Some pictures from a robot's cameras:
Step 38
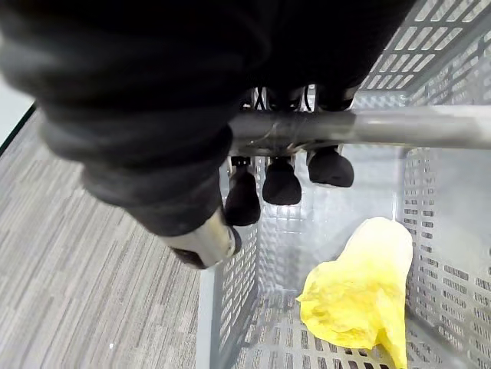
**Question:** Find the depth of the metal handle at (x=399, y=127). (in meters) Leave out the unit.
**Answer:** 0.095

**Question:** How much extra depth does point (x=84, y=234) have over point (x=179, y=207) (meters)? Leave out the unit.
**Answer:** 0.650

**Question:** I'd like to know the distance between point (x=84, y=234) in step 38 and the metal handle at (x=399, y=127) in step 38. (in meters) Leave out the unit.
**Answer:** 0.834

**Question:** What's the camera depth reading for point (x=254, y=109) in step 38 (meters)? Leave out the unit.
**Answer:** 0.102

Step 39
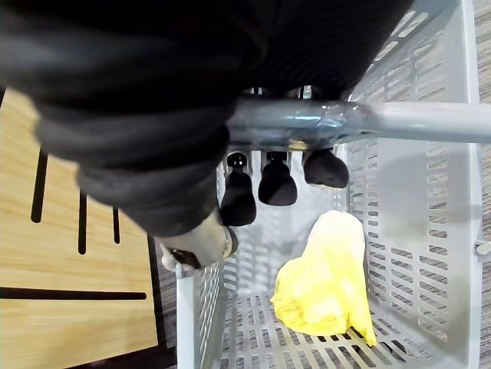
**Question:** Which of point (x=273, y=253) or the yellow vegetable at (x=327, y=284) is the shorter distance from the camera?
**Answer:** yellow vegetable at (x=327, y=284)

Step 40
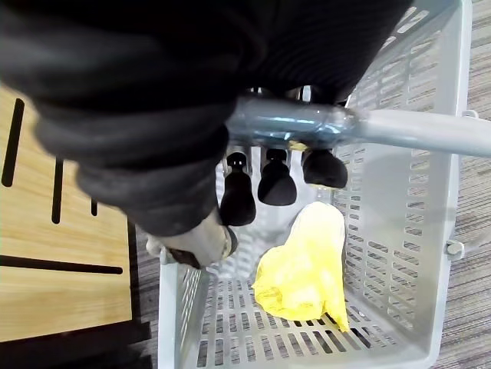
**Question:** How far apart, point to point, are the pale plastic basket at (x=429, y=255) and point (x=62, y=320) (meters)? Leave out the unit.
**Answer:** 0.473

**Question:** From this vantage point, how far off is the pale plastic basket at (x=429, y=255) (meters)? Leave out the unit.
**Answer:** 0.222

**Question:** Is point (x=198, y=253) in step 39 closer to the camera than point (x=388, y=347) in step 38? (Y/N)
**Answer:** Y

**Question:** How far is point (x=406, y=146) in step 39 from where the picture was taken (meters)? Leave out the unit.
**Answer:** 0.234

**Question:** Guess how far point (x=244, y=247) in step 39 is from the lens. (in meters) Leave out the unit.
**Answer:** 0.342

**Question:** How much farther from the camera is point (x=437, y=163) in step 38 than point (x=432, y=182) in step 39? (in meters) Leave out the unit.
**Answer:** 0.042

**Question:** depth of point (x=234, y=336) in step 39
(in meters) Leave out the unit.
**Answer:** 0.258

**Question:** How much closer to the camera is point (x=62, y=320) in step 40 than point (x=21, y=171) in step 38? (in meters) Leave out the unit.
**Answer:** 0.721

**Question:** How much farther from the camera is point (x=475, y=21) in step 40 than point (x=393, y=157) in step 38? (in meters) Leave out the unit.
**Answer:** 0.203

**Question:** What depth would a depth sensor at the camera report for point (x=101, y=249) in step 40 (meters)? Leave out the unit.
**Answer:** 0.454

